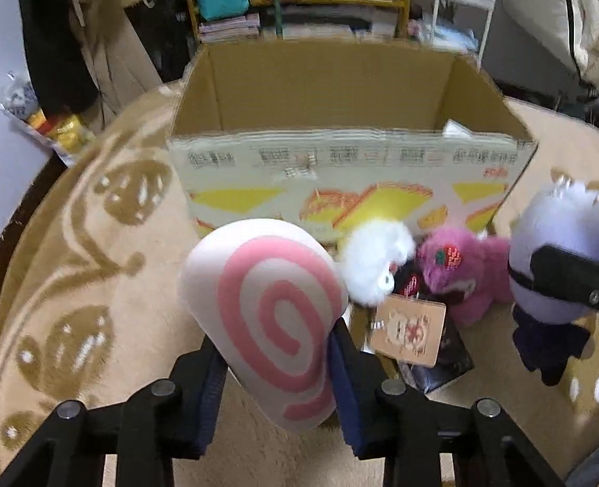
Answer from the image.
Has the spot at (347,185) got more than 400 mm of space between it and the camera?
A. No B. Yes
A
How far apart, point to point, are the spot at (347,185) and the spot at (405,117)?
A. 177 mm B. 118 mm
A
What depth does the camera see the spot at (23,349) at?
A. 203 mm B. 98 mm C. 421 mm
A
